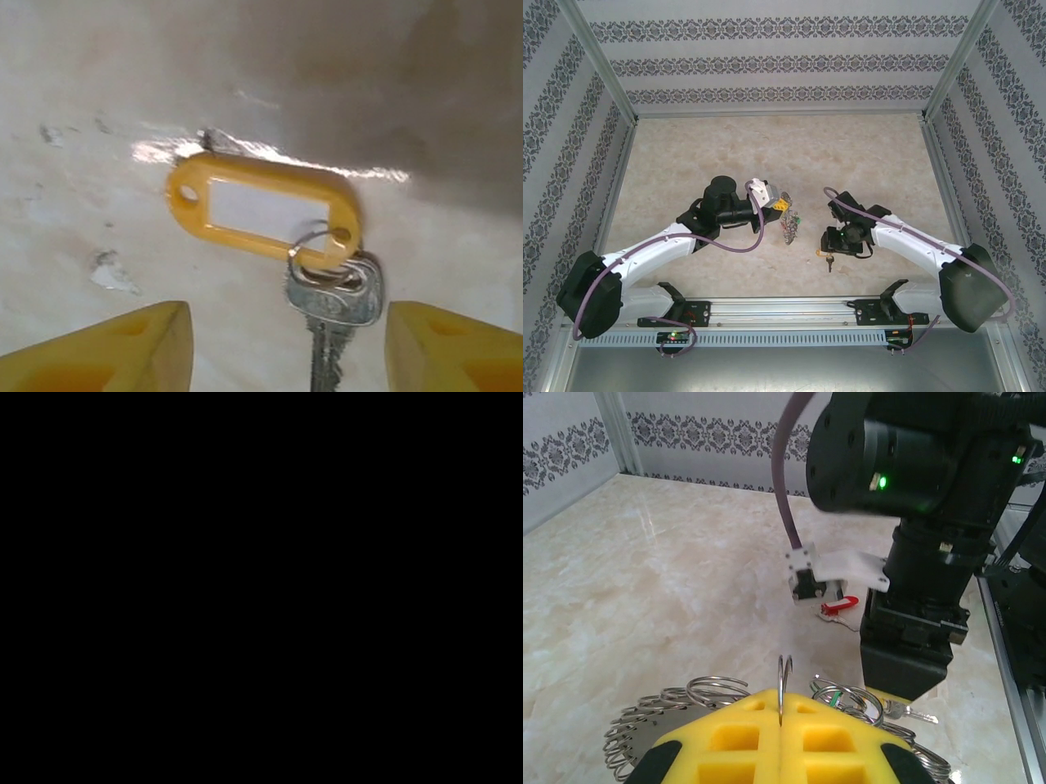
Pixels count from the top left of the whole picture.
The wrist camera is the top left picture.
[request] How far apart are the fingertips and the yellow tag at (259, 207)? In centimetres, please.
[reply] Approx. 3.8 cm
